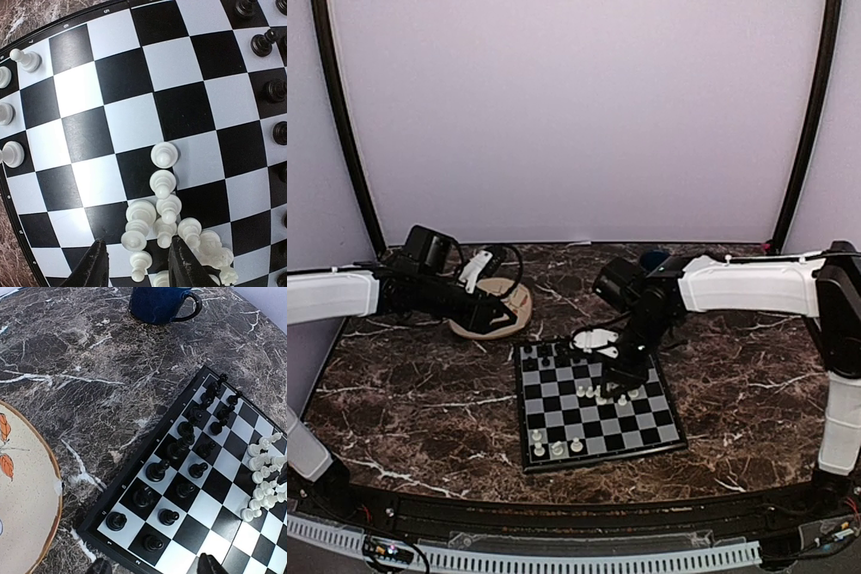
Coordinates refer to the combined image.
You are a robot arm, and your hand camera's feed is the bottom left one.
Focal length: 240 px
[request] Across and up/down, how far is the dark blue mug at [159, 298] from where the TCP is pointing? Give it in centimetres. Reply in plain English.
[reply] Approximately 1.0cm to the right and 16.0cm up.
[request] How much reach is still needed along the approach axis to get level with the dark blue mug at [159, 298]? Give it in centimetres. Reply in plain English.
[reply] 30.3cm more.
